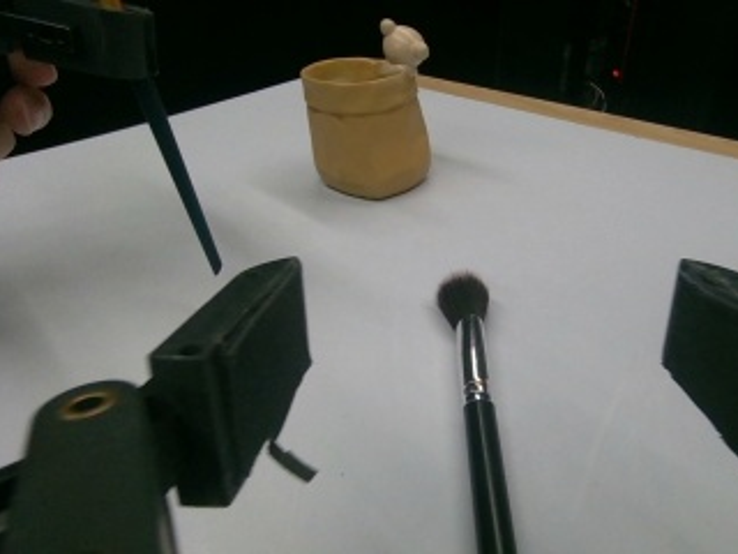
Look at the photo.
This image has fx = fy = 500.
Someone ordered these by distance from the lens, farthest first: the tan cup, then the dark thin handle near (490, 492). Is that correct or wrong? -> correct
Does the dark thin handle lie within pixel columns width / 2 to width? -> yes
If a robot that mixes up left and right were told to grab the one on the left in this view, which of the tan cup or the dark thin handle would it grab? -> the dark thin handle
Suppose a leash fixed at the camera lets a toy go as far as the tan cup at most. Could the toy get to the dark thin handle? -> yes
